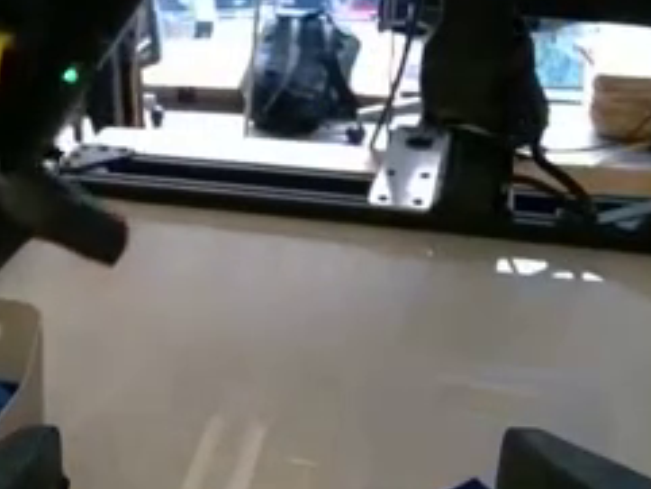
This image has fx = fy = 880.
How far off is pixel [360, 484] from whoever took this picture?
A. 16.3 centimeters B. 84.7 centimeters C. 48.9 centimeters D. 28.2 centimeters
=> C
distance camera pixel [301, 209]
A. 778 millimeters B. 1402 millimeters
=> A
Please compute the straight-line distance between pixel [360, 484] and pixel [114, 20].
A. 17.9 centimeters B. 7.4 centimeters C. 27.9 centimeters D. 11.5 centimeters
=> C
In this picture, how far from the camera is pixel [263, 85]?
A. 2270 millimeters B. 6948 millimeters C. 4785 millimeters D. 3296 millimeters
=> D
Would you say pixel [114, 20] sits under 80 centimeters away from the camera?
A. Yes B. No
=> A
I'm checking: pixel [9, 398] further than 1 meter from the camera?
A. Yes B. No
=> B
